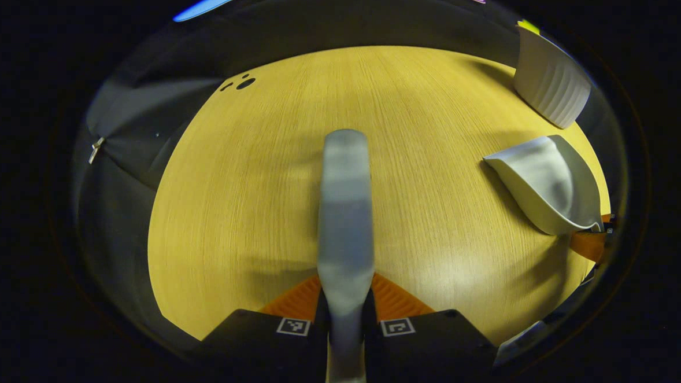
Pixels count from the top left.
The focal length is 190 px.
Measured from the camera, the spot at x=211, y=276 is 15.1 centimeters away.
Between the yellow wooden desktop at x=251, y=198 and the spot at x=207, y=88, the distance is 45.2 centimeters.
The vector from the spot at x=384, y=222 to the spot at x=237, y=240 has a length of 14.7 centimeters.
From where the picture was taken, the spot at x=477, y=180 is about 15.3 centimeters away.
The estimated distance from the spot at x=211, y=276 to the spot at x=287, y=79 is 37.5 centimeters.
